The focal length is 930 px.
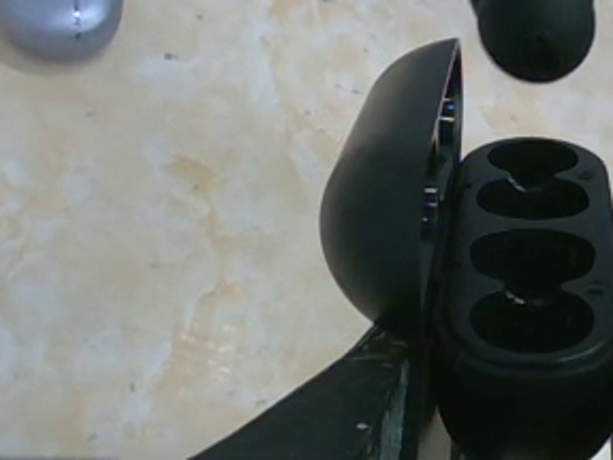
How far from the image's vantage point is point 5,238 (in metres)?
0.38

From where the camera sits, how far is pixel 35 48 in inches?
15.93

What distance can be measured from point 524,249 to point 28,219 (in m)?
0.30

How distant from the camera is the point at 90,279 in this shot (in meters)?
0.38

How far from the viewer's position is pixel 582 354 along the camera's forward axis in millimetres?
100

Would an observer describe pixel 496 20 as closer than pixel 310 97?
Yes

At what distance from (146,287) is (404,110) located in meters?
0.27

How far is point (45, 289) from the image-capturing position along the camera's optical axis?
37.8 cm

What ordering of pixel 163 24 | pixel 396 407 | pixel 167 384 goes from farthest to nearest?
pixel 163 24 > pixel 167 384 > pixel 396 407

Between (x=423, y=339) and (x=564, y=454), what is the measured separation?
0.02 metres

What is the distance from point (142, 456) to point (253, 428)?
281 mm

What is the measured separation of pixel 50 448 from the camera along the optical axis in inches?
14.28

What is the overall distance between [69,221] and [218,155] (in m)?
0.07

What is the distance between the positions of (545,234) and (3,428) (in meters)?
0.28

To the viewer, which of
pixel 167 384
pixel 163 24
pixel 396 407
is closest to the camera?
pixel 396 407

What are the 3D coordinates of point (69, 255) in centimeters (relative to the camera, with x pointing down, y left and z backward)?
(0.9, 8.7, -38.5)

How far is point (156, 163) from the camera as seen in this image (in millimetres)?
408

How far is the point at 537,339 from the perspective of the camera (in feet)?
0.36

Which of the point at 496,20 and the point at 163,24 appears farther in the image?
the point at 163,24

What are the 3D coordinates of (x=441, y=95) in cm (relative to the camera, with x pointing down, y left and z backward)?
(-1.9, -1.9, -12.7)

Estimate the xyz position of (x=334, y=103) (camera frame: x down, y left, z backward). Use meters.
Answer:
(-0.059, -0.014, -0.438)

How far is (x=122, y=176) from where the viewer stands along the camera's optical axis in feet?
1.32

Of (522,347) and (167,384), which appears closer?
(522,347)
